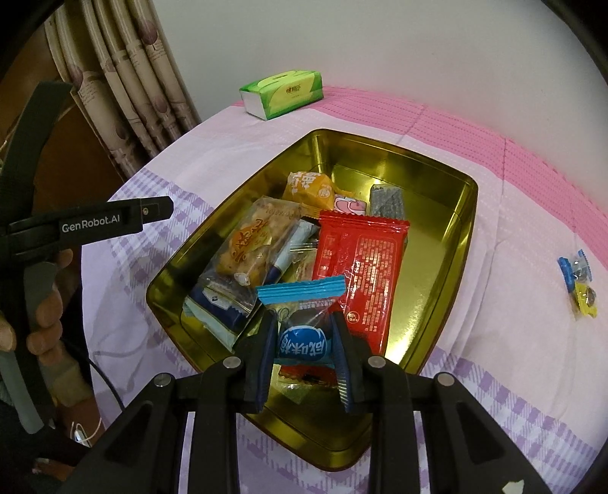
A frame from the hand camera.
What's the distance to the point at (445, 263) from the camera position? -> 0.192 meters.
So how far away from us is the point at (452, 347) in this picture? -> 0.151 meters.
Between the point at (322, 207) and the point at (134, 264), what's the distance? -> 0.257 meters.
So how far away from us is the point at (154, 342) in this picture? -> 0.199 meters.
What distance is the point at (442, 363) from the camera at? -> 0.147 meters.
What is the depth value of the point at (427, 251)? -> 0.201 meters.
